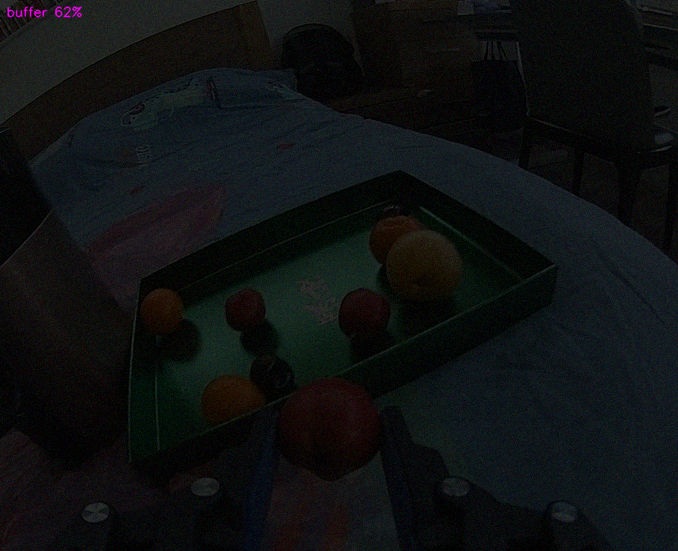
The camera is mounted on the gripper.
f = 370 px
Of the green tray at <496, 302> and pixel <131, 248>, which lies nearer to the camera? green tray at <496, 302>
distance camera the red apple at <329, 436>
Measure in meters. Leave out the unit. 0.097
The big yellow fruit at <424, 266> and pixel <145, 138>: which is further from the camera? pixel <145, 138>
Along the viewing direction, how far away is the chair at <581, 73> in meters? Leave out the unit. 0.697
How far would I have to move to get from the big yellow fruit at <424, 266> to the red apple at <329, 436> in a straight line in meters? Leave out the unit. 0.162
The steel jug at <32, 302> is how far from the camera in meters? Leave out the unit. 0.173
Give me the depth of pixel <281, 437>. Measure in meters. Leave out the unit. 0.103
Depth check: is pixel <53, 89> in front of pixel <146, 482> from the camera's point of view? no
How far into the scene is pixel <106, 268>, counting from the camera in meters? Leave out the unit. 0.405
